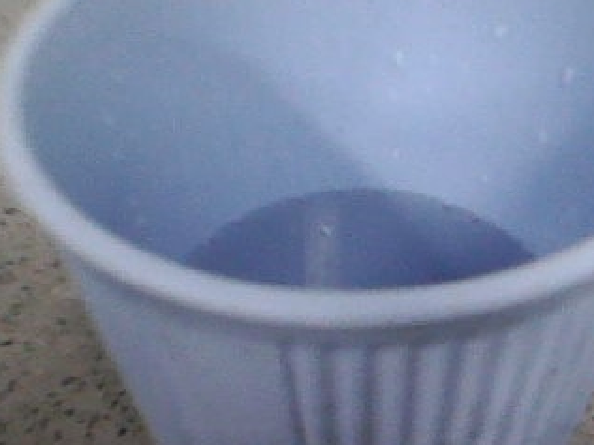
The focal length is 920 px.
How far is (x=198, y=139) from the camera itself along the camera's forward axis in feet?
0.474

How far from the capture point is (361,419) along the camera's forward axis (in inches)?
3.62

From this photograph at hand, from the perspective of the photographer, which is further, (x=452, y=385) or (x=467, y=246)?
(x=467, y=246)

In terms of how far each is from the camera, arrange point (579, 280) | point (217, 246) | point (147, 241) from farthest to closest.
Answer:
point (217, 246)
point (147, 241)
point (579, 280)

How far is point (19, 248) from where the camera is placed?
0.240 meters

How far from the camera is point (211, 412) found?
98 millimetres

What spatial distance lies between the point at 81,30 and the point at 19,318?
0.389ft

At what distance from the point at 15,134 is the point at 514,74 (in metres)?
0.075

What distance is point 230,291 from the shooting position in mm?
80

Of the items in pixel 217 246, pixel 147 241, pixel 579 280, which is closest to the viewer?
pixel 579 280

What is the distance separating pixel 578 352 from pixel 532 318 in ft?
0.046

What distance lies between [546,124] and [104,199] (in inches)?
2.57

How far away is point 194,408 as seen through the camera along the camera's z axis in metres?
0.100

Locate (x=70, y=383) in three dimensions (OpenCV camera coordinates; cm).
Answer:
(-5.1, 3.6, 20.6)

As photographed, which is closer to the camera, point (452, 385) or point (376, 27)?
point (452, 385)

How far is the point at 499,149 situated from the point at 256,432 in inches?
2.77

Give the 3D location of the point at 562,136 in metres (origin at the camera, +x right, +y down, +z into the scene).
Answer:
(0.039, -0.013, 0.134)

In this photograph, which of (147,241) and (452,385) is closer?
(452,385)

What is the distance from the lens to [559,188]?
0.137 metres

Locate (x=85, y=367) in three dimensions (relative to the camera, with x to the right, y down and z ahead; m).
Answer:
(-0.048, 0.033, 0.210)

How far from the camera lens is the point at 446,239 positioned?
0.158m

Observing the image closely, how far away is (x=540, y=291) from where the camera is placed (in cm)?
7.9
